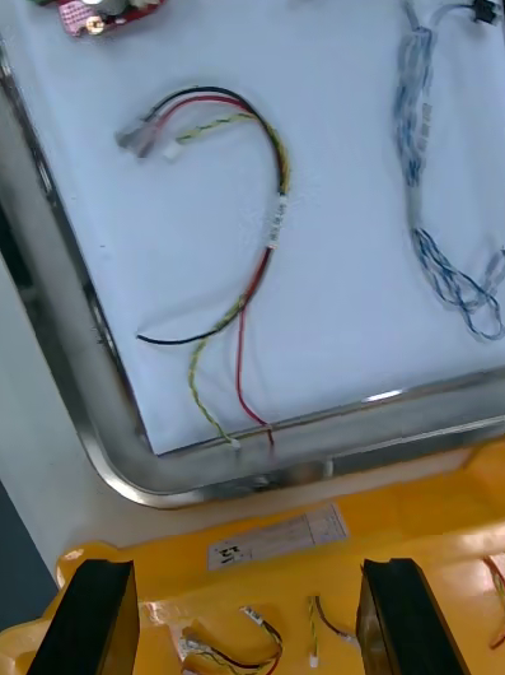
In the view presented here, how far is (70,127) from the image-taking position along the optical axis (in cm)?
23.0

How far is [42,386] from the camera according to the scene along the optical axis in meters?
0.275

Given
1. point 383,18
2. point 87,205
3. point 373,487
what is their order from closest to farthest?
point 383,18 → point 87,205 → point 373,487

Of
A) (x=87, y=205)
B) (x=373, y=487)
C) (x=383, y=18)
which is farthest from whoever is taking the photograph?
(x=373, y=487)

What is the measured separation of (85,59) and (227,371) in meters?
0.159

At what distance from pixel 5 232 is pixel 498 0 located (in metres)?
0.230

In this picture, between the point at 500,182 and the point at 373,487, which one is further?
the point at 373,487

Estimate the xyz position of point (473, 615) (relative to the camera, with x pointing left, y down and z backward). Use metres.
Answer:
(-0.131, 0.164, -0.296)

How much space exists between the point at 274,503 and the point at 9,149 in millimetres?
225

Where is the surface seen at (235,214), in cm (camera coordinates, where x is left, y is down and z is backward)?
(0.8, -5.8, -23.6)

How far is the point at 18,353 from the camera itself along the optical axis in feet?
0.889

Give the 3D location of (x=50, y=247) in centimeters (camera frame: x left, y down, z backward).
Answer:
(9.5, -4.2, -23.4)

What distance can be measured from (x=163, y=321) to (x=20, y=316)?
7.8cm

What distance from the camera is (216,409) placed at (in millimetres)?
266

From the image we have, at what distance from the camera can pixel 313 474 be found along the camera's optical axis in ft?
0.801

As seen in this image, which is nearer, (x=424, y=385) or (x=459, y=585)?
(x=424, y=385)

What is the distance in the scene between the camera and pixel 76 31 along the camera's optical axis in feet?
0.703

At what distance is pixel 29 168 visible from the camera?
229 millimetres

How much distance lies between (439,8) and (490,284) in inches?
4.81

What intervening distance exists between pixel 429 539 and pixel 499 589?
12.3 cm

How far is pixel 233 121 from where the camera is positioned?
224mm

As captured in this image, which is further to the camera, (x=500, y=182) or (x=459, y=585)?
(x=459, y=585)

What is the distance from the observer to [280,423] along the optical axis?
265 mm
